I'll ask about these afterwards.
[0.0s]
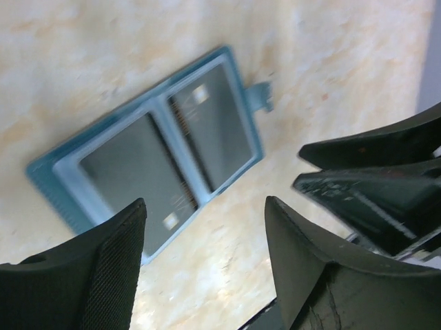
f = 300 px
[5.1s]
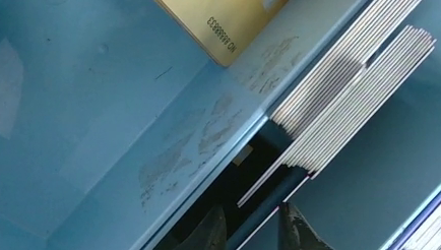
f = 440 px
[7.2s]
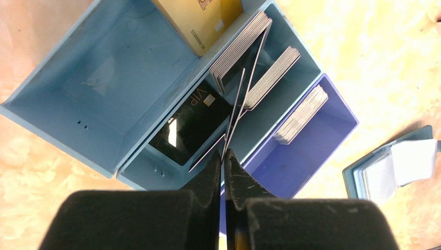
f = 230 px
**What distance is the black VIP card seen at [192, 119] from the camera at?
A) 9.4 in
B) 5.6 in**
A) 9.4 in

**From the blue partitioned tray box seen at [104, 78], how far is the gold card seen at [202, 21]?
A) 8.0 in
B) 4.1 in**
B) 4.1 in

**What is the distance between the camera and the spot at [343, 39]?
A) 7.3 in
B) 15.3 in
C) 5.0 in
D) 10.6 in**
D) 10.6 in

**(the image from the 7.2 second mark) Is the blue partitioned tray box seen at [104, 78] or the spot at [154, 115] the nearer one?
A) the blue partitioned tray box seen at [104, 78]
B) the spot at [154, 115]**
B) the spot at [154, 115]

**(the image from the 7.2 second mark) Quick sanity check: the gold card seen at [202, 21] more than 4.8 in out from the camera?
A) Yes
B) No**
A) Yes

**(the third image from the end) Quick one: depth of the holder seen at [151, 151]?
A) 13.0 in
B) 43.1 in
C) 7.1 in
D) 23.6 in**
C) 7.1 in

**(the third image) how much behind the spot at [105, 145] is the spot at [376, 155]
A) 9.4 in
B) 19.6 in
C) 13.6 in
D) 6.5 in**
D) 6.5 in

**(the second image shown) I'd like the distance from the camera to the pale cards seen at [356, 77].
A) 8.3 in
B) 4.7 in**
B) 4.7 in

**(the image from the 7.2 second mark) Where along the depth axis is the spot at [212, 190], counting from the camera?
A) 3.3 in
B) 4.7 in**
A) 3.3 in

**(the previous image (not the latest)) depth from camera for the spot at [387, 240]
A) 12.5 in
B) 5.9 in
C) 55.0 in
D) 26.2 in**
B) 5.9 in

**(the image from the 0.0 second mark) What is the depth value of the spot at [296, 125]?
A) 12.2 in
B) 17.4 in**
A) 12.2 in

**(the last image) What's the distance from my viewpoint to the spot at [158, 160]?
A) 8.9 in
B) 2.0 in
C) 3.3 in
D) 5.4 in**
A) 8.9 in

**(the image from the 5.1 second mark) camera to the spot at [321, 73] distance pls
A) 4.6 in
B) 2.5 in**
A) 4.6 in

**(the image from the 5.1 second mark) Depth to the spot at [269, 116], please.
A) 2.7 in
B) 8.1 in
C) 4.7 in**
C) 4.7 in

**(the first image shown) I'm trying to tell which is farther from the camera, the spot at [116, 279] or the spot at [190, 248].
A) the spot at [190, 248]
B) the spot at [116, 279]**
A) the spot at [190, 248]

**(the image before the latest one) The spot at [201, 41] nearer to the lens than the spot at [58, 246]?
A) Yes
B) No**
A) Yes

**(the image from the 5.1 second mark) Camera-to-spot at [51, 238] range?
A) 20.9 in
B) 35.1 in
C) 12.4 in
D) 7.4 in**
D) 7.4 in

